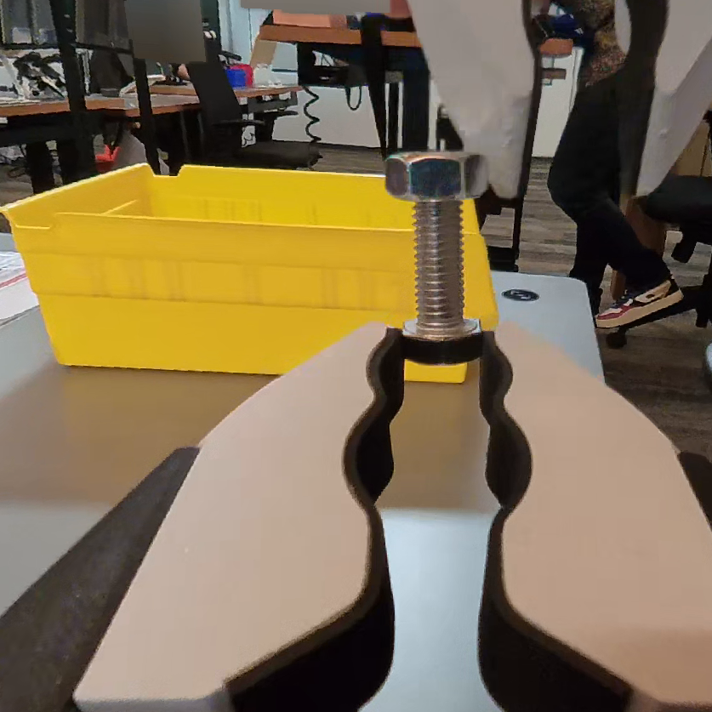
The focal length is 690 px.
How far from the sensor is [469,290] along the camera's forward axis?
41.2cm

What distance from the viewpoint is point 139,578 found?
0.08 m

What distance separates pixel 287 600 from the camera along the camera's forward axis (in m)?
0.07

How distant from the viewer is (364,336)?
122mm

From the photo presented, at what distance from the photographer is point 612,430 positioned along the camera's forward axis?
0.306ft

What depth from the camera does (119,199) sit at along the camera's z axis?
57.4 cm

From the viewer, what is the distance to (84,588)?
78 millimetres

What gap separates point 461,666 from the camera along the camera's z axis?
23.2 cm

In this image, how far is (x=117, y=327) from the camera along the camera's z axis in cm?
45.1
